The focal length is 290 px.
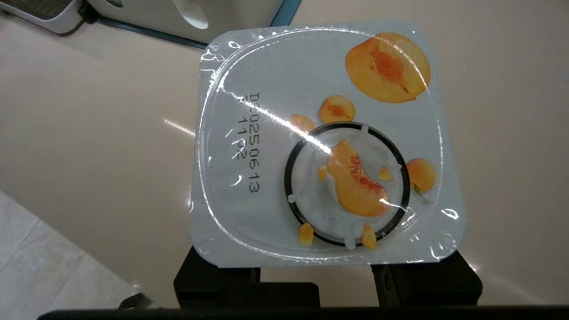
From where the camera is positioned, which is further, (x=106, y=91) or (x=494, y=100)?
(x=106, y=91)

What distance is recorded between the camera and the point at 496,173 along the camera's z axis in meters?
0.292

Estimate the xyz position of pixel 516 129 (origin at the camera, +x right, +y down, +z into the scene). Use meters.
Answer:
(0.243, -0.034, 0.305)

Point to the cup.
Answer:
(320,146)

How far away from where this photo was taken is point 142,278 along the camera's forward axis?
31.1cm

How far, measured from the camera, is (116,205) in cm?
35.0

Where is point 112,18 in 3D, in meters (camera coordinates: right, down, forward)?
(-0.271, -0.225, 0.452)

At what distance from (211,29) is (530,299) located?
43.8cm

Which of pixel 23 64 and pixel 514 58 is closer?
pixel 514 58

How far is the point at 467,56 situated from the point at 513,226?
7.95 inches

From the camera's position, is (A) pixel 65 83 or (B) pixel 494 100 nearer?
(B) pixel 494 100

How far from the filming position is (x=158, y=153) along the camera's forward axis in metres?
0.367

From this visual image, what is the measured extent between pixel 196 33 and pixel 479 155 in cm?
37.6

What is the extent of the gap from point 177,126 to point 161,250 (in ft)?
0.509

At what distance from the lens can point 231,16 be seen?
1.096 feet

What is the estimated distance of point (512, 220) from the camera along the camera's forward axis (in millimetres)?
274

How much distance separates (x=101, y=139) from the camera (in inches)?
15.39

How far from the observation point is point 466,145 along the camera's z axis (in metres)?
0.307
